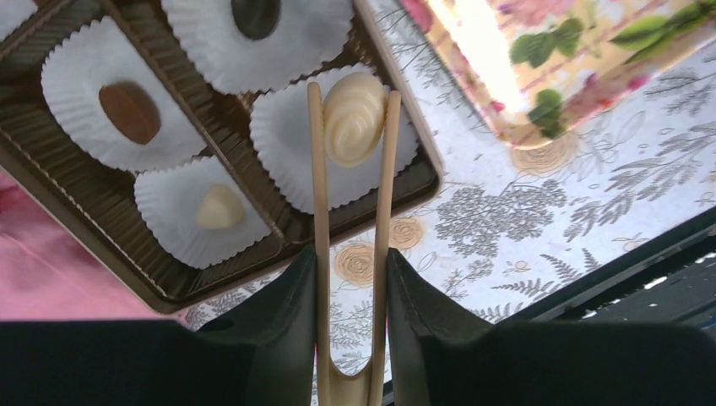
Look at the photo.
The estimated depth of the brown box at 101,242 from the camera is 212 millimeters.
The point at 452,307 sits 85 millimeters from the camera.
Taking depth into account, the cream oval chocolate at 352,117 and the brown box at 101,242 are 175 millimeters apart.
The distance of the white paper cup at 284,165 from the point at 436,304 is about 158 millimeters.
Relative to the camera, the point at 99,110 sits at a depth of 219 millimeters.
